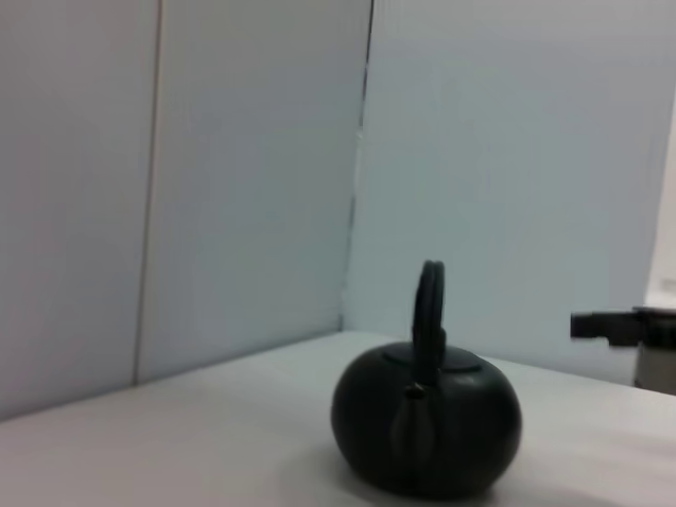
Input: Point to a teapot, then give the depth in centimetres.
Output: (427, 420), 39.9 centimetres
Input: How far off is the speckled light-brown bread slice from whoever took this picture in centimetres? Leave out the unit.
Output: not found
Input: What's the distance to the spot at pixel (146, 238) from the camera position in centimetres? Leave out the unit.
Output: 61.5
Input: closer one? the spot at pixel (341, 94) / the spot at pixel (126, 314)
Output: spot at pixel (126, 314)
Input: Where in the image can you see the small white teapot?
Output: not in this picture
